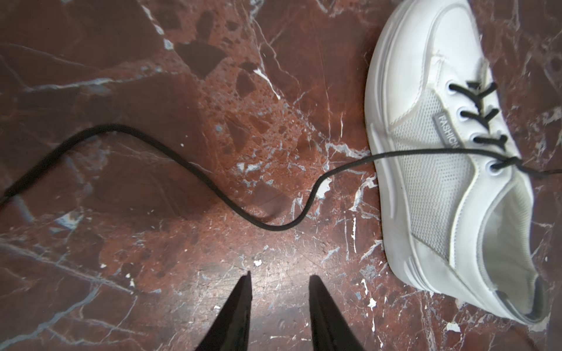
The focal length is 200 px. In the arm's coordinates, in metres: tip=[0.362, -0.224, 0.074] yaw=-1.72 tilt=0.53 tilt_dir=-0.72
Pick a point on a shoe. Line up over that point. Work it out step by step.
Shoe: at (457, 206)
Spot straight below the gripper: (252, 241)
Offset right in the picture: about 0.131 m
Offset up in the picture: about 0.029 m
Picture right, in the arm's axes = (cos(yaw), sin(yaw)) = (cos(-1.72), sin(-1.72)) = (-0.149, -0.989)
Picture up, in the arm's axes = (-sin(yaw), cos(yaw)) = (0.989, -0.149)
Move = offset right * picture right + offset up * picture up = 0.131 * (-0.149, -0.989) + 0.029 * (0.989, -0.149) = (0.009, -0.134) m
Goal = tip + move = (0.362, -0.224) + (0.009, -0.134) = (0.371, -0.358) m
Distance to move = sqrt(0.009^2 + (-0.134)^2) = 0.134 m
Already lined up (within 0.02 m)? 0.134 >= 0.02, so no
